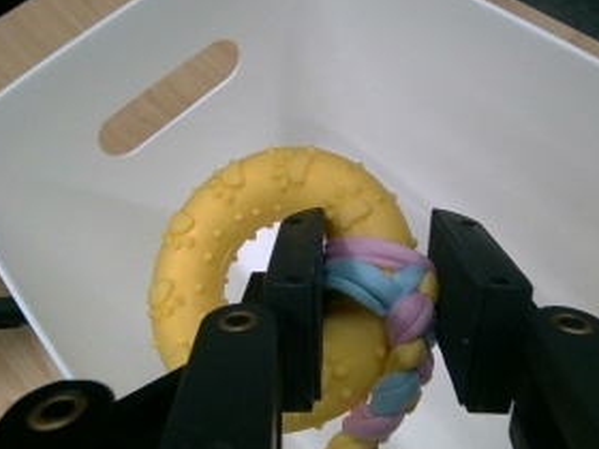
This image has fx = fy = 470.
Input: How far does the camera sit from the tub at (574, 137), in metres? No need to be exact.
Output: The camera is separated from the tub at (574, 137) by 0.18m.
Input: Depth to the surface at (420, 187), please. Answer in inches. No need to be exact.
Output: The estimated depth of the surface at (420, 187) from the camera is 11in.
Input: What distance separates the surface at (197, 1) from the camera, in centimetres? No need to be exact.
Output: The surface at (197, 1) sits 21cm from the camera.
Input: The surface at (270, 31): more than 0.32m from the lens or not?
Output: No
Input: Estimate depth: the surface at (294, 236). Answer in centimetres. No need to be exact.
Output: Seen from the camera, the surface at (294, 236) lies at a depth of 9cm.
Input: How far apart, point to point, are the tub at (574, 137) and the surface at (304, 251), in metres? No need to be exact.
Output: The surface at (304, 251) lies at a distance from the tub at (574, 137) of about 0.15m.
